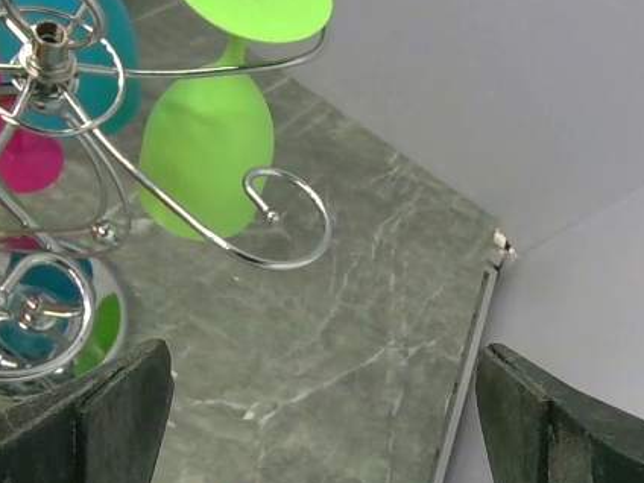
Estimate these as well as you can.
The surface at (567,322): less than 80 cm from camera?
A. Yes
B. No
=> A
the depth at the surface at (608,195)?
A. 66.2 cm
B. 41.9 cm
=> A
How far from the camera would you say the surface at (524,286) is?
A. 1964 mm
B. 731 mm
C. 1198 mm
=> B
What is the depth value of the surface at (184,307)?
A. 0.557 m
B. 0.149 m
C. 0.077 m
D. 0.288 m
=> A
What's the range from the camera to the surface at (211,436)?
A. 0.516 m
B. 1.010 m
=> A
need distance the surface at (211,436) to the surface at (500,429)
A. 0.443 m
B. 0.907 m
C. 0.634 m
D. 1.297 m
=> A
